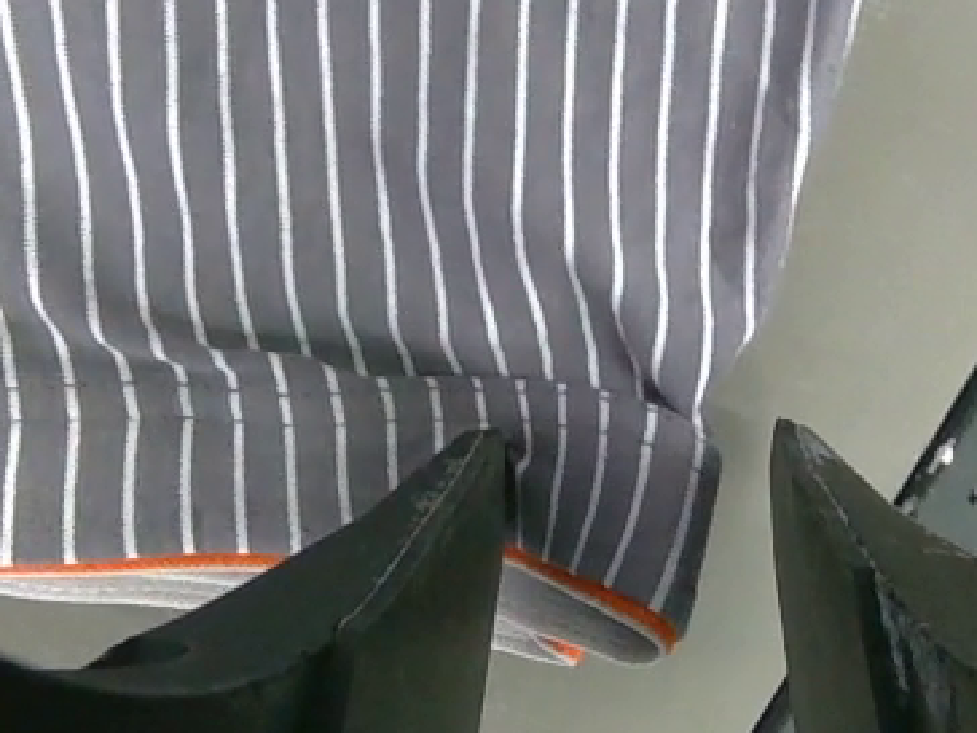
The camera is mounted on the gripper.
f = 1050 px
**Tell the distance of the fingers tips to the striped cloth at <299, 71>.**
Around 2.7 inches.

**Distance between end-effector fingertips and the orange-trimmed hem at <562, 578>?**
Around 0.8 inches.

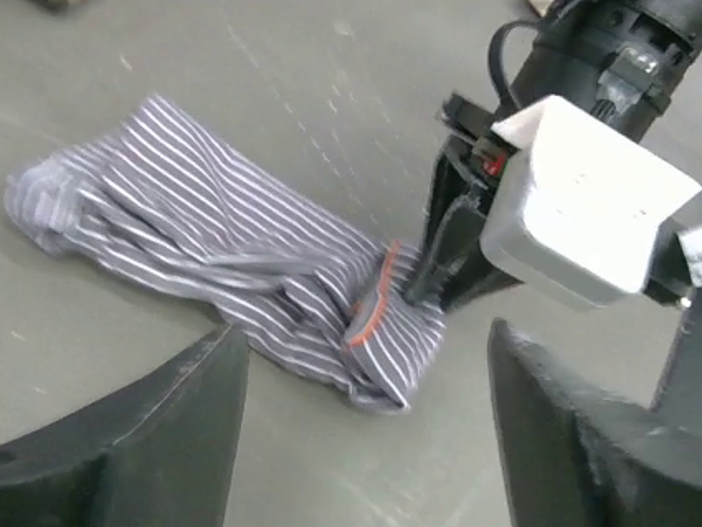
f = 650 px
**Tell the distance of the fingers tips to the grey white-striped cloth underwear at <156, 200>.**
Around 8.9 inches.

